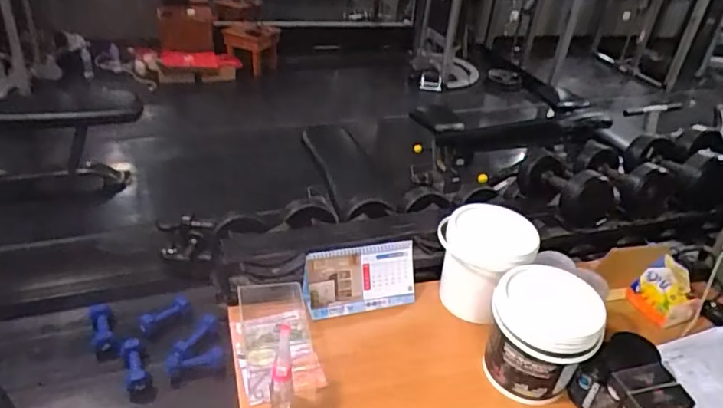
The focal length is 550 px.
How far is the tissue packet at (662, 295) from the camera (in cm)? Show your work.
Opposite edges: (640, 275), (690, 317)
Actual size ≈ 16.4 cm
Apparent size = sqrt((690 - 640)^2 + (317 - 275)^2) = 65 px
Depth = focal length * actual size / apparent size = 550 * 16.4 / 65 = 138.8 cm
